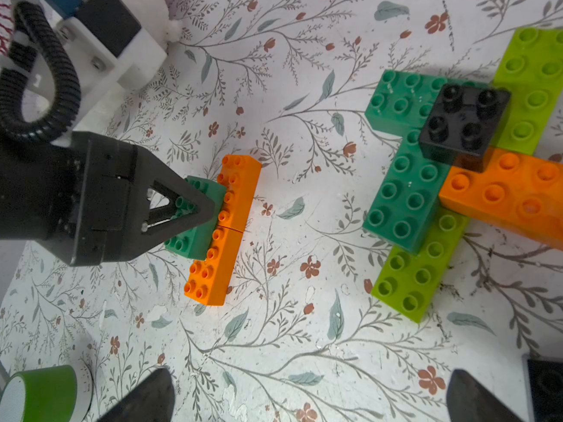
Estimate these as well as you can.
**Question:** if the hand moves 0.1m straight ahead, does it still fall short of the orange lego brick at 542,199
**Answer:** No

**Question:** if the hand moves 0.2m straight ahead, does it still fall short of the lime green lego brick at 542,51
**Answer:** No

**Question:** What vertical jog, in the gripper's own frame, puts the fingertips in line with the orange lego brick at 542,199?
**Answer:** Up by 0.038m

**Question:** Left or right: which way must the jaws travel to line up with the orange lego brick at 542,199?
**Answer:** Right

